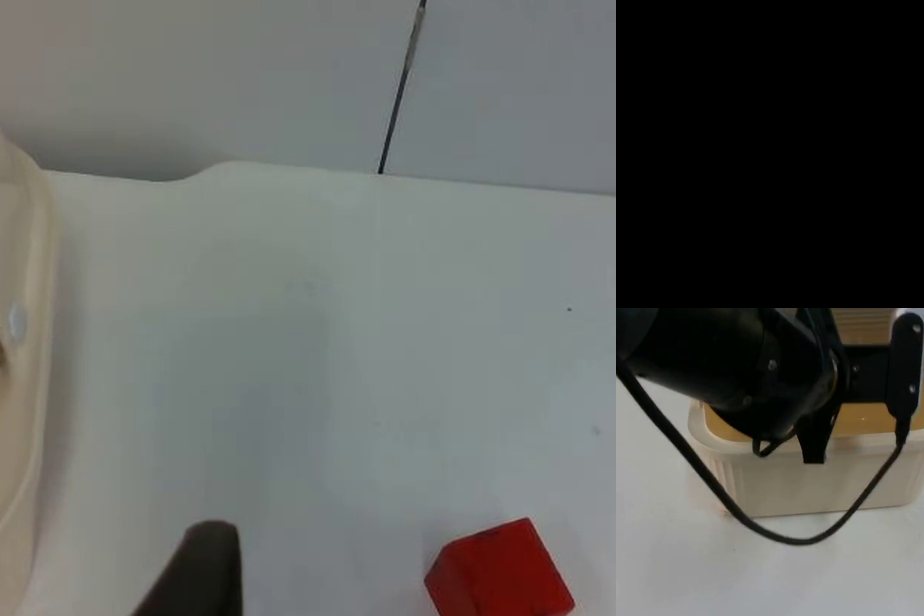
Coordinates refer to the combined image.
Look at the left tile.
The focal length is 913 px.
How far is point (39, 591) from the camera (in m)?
0.486
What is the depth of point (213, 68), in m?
0.618
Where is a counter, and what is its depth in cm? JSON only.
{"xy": [480, 373], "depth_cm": 59.5}
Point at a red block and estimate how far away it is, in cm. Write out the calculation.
Position in the image: (498, 589)
Edges: (438, 615), (553, 562)
Size in the image = √((553 − 438)² + (615 − 562)²) = 127 px
Actual size ≈ 6.9 cm
Distance from the camera = focal length × actual size / size in the image = 913 × 6.9 / 127 = 49.6 cm
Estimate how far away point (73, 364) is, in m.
0.572
